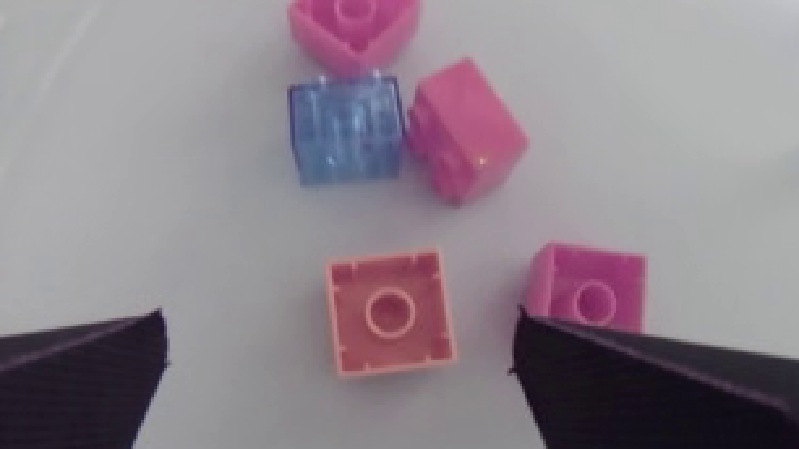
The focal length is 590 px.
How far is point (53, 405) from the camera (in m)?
0.067
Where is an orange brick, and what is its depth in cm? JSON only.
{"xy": [387, 317], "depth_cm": 15.6}
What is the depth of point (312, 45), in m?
0.192
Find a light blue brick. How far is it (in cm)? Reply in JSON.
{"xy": [343, 129], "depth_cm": 16.2}
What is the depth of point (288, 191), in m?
0.186
